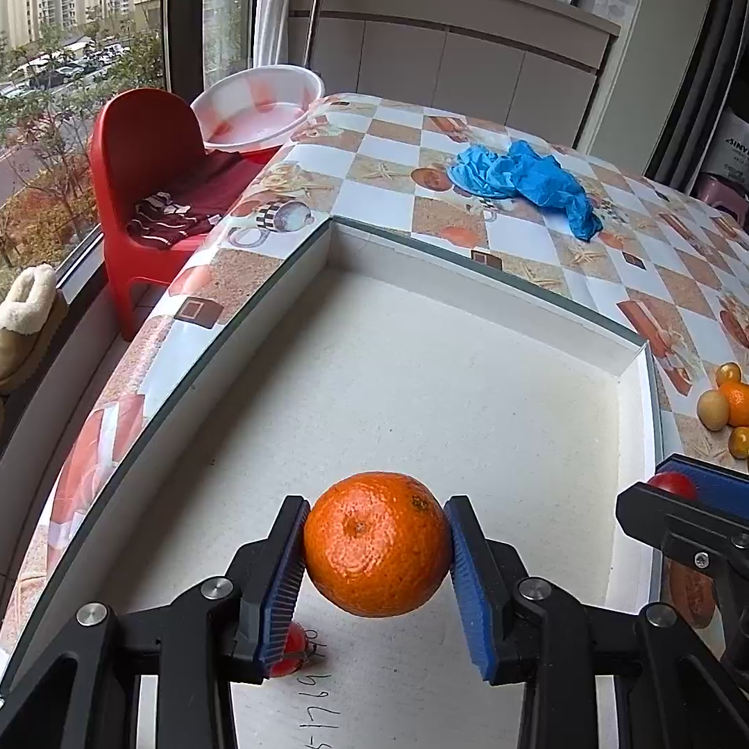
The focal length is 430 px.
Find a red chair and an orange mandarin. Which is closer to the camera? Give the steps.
Red chair: pixel (130, 160), depth ≈ 63.0 cm
Orange mandarin: pixel (377, 543), depth ≈ 9.4 cm
Compare the depths: 9.4 < 63.0
Closer: orange mandarin
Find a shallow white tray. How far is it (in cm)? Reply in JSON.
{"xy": [641, 409], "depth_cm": 20.3}
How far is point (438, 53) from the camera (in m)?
1.147
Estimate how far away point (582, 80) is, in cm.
111.6
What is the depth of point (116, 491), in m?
0.133
